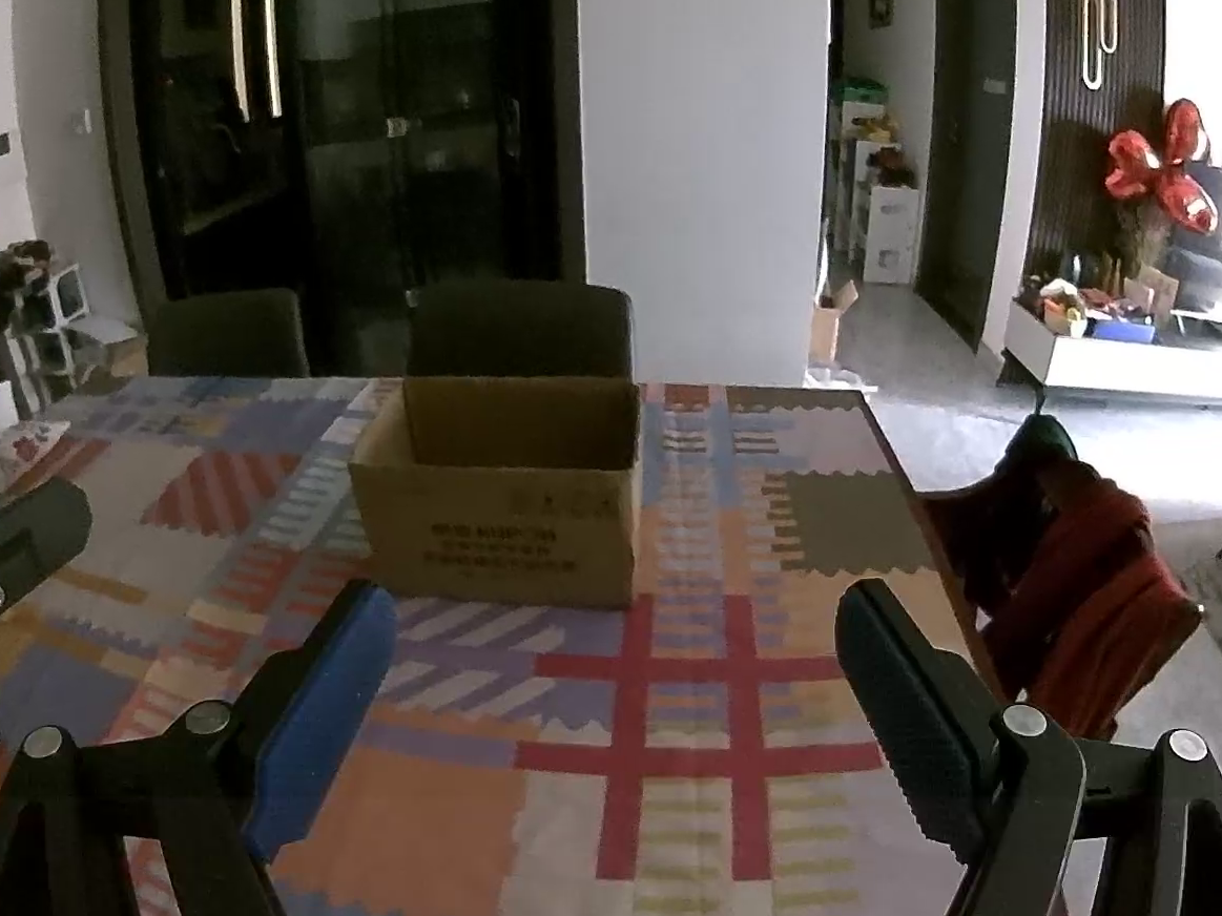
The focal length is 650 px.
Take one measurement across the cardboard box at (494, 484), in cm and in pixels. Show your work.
True size ≈ 20.4 cm
Edges: (493, 600), (496, 378)
Size in pixels = sqrt((496 - 493)^2 + (600 - 378)^2) = 222 px
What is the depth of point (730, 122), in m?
1.436
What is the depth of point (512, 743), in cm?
42.2
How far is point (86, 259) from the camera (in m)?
1.681
